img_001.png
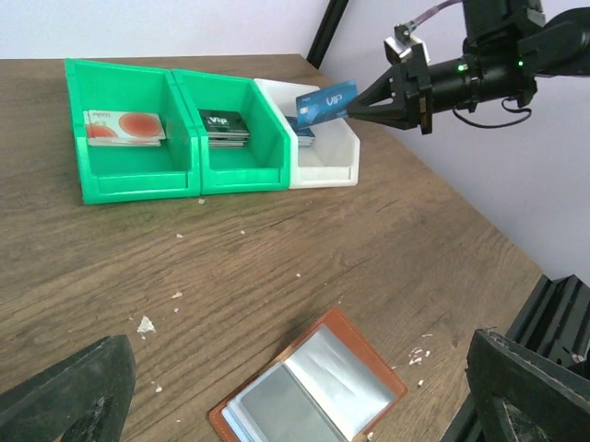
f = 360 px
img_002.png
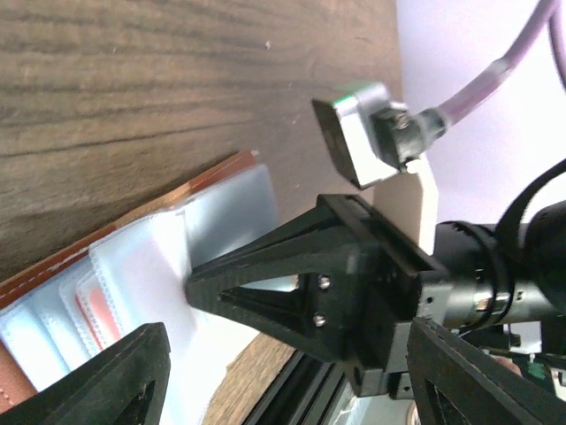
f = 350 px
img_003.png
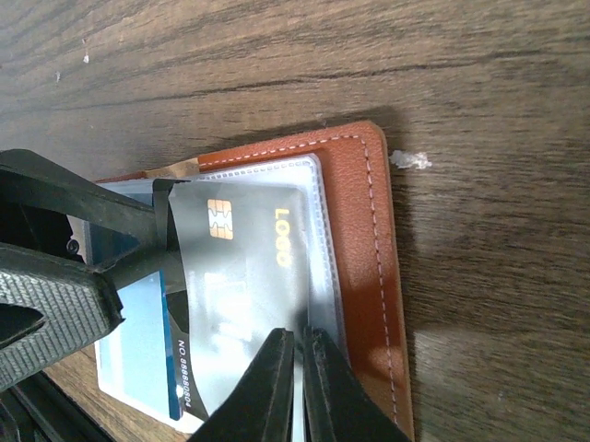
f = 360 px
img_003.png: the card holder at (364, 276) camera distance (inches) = 3
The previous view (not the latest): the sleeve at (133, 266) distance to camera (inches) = 5
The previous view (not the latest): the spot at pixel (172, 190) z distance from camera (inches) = 7
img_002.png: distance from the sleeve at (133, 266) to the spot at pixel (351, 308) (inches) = 4
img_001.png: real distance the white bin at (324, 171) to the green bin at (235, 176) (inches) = 5
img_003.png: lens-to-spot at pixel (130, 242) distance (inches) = 5
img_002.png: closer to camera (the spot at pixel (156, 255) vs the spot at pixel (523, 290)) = spot at pixel (156, 255)
